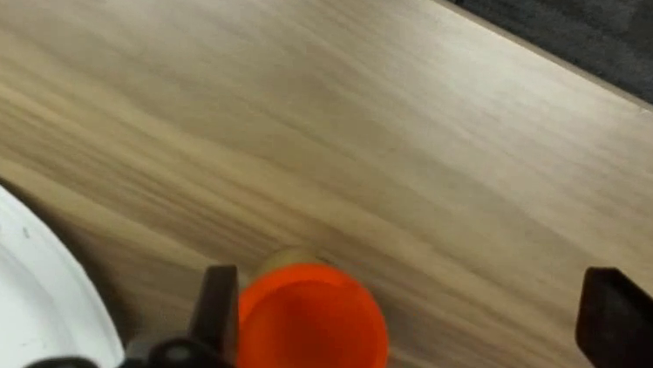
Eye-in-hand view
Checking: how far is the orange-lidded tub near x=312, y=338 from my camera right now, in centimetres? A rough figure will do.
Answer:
approx. 20 centimetres
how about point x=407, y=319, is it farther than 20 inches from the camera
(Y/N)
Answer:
N
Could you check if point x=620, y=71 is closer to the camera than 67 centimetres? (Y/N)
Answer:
N
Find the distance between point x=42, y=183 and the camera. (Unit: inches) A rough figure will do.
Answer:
approx. 9 inches
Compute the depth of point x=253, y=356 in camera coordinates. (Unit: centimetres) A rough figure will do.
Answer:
approx. 19 centimetres
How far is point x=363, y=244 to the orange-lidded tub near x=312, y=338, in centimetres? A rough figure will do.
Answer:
approx. 6 centimetres
